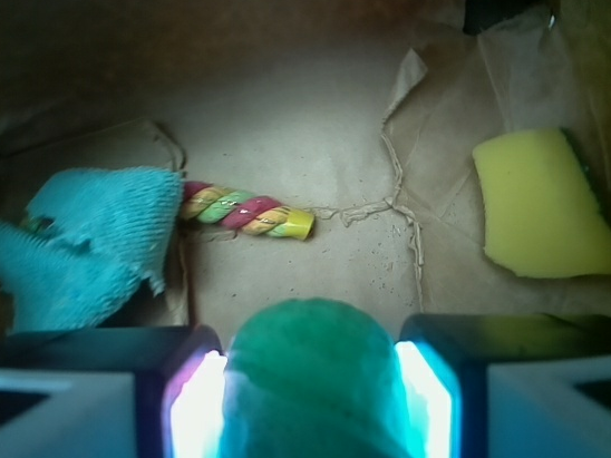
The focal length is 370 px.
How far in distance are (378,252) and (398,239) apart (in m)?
0.01

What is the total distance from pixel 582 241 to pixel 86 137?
0.22 meters

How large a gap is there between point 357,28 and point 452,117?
2.28 inches

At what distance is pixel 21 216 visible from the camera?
173 millimetres

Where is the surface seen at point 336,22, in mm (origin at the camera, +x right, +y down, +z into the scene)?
(13, -90, 156)

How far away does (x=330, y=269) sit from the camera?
169 mm

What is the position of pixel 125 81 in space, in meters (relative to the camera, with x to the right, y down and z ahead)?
(-0.084, -0.068, 0.164)

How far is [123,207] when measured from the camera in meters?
0.12

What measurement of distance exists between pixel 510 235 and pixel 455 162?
0.04 metres

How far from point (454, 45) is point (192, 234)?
14.6 cm

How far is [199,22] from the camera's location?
0.475 feet

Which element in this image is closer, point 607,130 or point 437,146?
point 607,130

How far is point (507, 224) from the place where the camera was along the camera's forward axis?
140 mm

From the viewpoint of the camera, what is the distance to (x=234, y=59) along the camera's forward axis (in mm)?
164

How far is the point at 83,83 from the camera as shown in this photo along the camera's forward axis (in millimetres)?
157

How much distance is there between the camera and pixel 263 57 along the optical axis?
0.544ft

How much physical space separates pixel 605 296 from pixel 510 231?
0.163 feet

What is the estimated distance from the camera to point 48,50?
0.442 ft

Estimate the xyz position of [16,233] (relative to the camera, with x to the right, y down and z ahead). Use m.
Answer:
(-0.118, 0.002, 0.141)

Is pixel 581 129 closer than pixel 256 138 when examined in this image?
Yes
